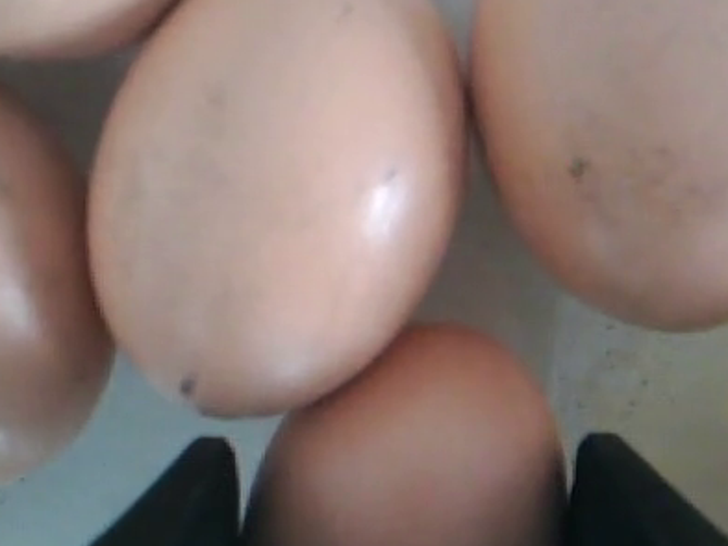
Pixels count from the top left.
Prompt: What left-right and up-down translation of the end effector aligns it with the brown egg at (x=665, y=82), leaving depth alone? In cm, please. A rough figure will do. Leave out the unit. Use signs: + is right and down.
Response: 3, -6

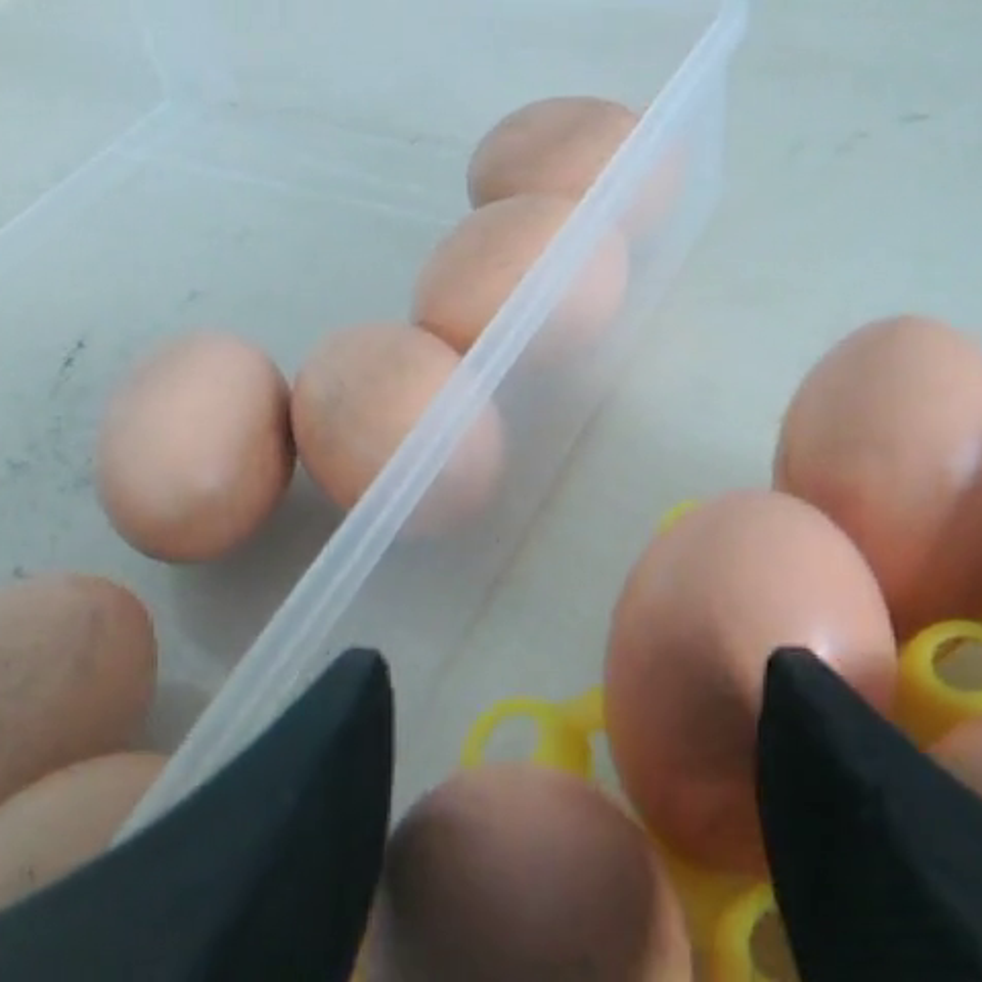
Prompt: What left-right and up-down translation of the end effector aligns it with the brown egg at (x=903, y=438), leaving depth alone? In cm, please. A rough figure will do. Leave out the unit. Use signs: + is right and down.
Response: 5, -1

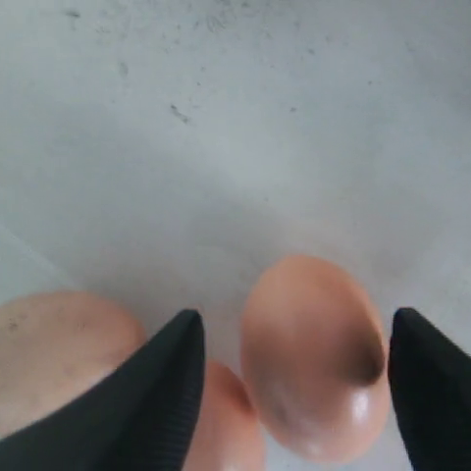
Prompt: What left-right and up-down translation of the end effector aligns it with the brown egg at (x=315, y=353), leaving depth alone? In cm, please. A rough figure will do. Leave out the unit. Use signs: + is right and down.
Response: 0, 1

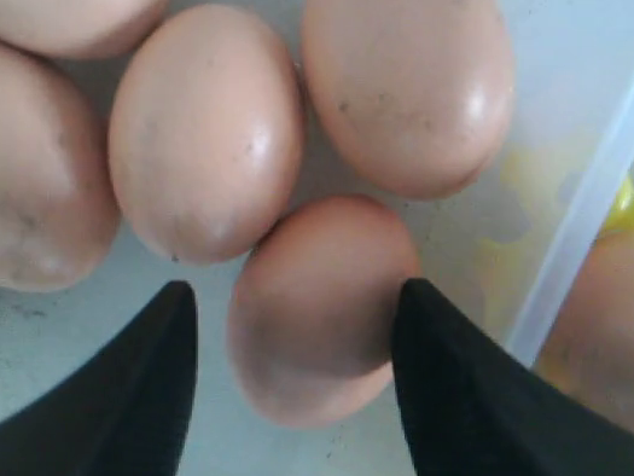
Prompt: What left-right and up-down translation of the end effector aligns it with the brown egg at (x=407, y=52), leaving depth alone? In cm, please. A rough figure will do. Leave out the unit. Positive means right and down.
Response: 2, -5

